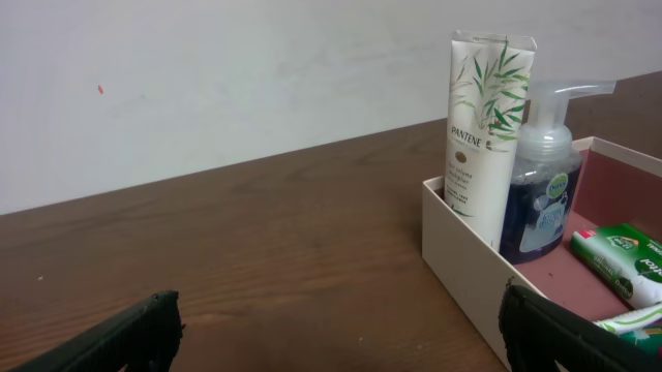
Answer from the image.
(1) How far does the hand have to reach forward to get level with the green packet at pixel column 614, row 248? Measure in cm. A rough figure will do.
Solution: about 16 cm
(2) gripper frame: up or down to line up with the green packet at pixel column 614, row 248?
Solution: down
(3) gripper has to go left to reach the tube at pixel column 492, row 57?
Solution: nope
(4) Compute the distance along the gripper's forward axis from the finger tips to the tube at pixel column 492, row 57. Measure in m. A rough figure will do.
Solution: about 0.16 m
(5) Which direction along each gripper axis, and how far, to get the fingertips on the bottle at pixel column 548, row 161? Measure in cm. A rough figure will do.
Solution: right by 18 cm, down by 3 cm and forward by 18 cm
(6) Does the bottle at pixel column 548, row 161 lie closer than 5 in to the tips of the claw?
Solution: nope
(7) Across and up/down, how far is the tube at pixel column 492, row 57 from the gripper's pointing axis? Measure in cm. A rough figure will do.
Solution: right by 10 cm and up by 5 cm
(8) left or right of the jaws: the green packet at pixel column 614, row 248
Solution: right
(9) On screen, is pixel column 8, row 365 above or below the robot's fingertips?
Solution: below
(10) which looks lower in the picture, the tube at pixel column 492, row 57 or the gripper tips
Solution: the gripper tips
